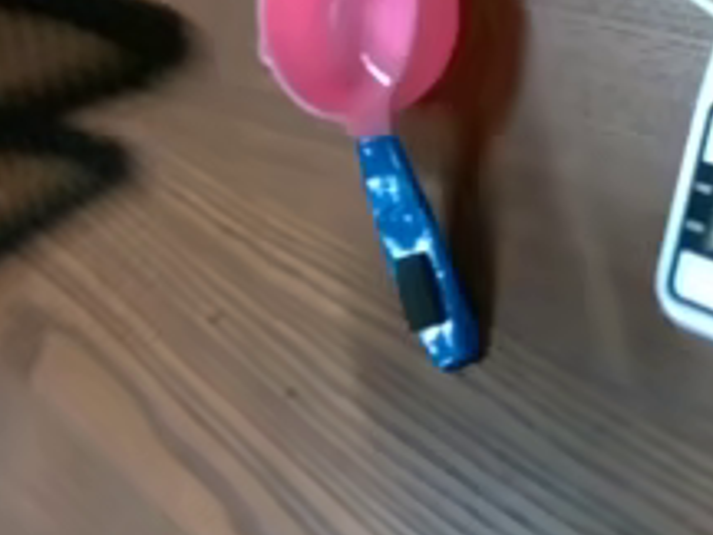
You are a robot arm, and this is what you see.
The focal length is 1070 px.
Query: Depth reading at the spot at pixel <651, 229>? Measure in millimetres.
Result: The depth of the spot at pixel <651, 229> is 307 millimetres.
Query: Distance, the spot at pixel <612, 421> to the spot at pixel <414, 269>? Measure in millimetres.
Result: The distance of the spot at pixel <612, 421> from the spot at pixel <414, 269> is about 85 millimetres.
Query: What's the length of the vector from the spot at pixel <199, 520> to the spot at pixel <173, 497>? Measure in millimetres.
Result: Straight-line distance, the spot at pixel <199, 520> to the spot at pixel <173, 497>: 23 millimetres.
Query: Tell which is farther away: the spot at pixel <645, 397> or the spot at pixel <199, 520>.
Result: Given the spot at pixel <645, 397> and the spot at pixel <199, 520>, the farther one from the lens is the spot at pixel <199, 520>.
